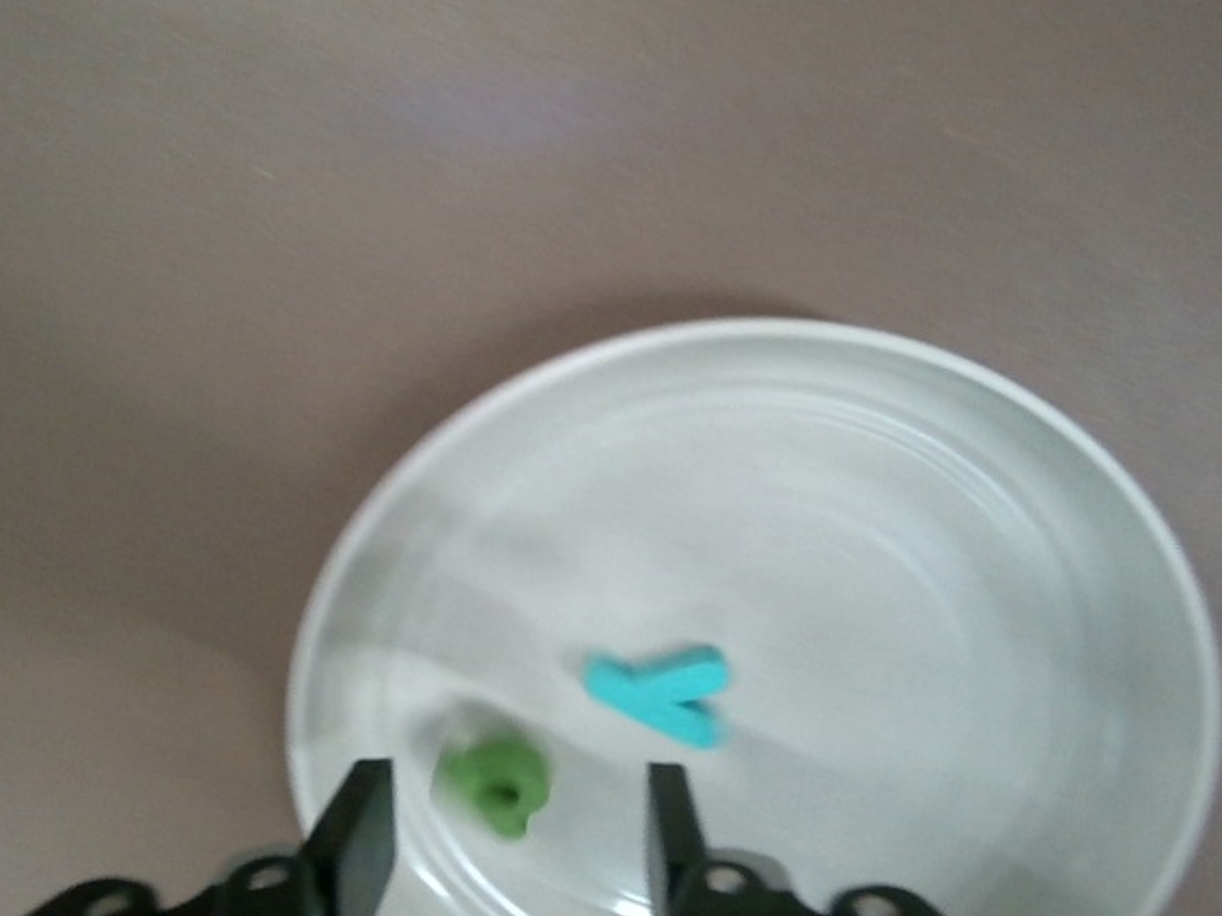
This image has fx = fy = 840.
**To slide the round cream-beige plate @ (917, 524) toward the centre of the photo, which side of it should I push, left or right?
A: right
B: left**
A

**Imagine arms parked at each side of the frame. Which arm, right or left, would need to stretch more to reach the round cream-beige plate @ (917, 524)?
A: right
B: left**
B

